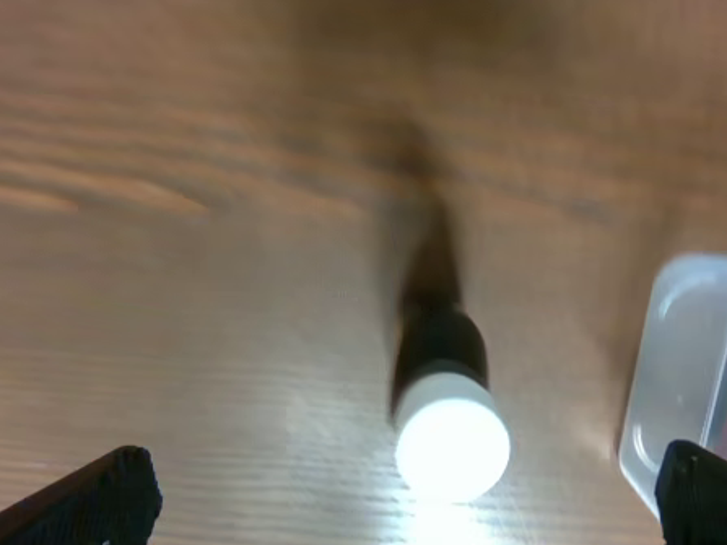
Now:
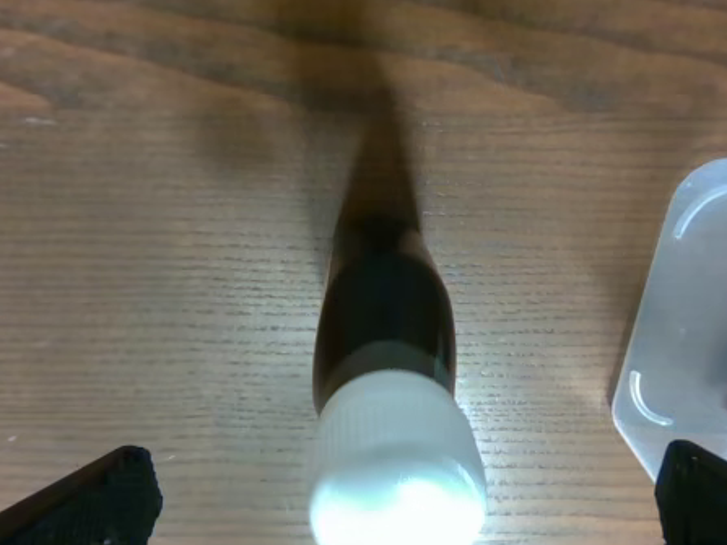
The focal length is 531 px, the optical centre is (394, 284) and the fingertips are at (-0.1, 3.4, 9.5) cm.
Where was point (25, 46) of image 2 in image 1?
[197, 170]
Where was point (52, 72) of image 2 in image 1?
[213, 188]
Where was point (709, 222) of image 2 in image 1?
[685, 304]
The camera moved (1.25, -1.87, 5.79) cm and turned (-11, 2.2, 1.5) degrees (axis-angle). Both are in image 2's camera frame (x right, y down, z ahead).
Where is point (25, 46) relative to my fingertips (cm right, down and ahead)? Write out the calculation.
In image 1: (197, 170)
Lens distortion: small
Without the rotation = (197, 170) rotated by (11, -2.2, -1.5) degrees = (156, 61)
Parallax in x = 156 − 25 = 131 px
Pixels from centre = 156 − 394 = -238 px
Depth = (focal length × move right − pixels from centre × move ahead) / parallax = (531 × 1.25 − (-238) × 5.79) / 131 = (663.75 − (-1378.02)) / 131 = 2041.77 / 131 = 15.6 cm
Right of the camera ≈ -11.0 cm
Down from the camera ≈ -7.1 cm
Offset = (right, down, depth) − fingertips = (-11.0, -7.1, 15.6) − (-0.1, 3.4, 9.5) = (-10.9, -10.5, 6.1) cm
Between the fingers? no
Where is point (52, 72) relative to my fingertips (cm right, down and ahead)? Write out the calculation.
In image 1: (213, 188)
Lens distortion: small
Without the rotation = (213, 188) rotated by (11, -2.2, -1.5) degrees = (175, 81)
Parallax in x = 175 − 52 = 123 px
Pixels from centre = 175 − 394 = -219 px
Depth = (focal length × move right − pixels from centre × move ahead) / parallax = (531 × 1.25 − (-219) × 5.79) / 123 = (663.75 − (-1268.01)) / 123 = 1931.76 / 123 = 15.7 cm
Right of the camera ≈ -10.3 cm
Down from the camera ≈ -6.4 cm
Offset = (right, down, depth) − fingertips = (-10.3, -6.4, 15.7) − (-0.1, 3.4, 9.5) = (-10.2, -9.8, 6.2) cm
Between the fingers? no
